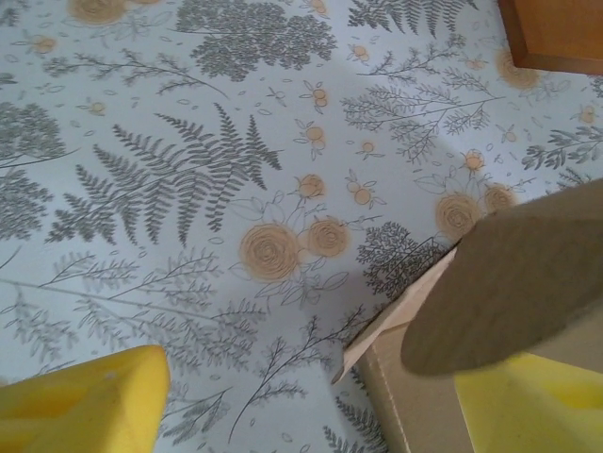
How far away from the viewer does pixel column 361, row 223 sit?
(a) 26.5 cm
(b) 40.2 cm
a
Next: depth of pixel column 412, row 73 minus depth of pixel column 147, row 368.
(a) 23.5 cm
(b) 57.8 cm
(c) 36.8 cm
a
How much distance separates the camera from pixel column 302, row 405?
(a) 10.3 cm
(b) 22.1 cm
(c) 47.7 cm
b
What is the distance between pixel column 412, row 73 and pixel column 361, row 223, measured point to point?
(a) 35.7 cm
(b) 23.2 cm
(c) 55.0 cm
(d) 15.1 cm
d
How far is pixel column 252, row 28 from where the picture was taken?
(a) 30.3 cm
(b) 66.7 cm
a
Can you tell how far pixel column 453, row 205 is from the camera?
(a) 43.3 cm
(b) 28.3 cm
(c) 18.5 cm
b
